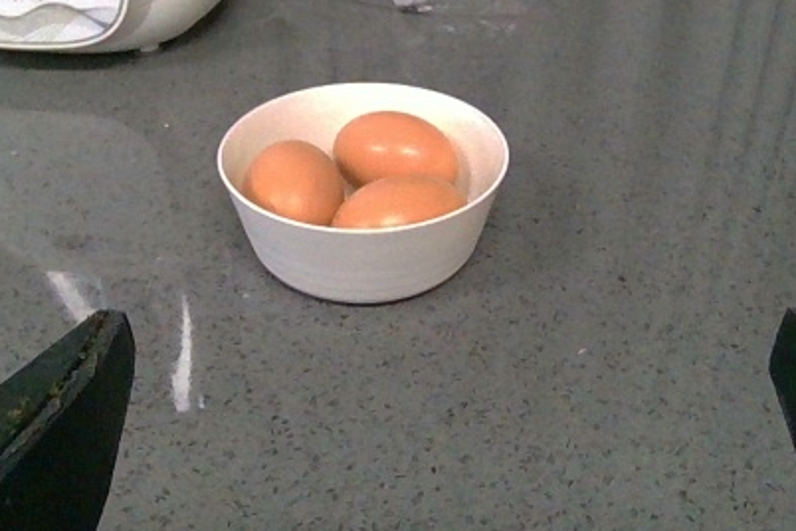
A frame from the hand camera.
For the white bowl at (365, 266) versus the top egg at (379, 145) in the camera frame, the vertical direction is down.
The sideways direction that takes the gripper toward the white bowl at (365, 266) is left.
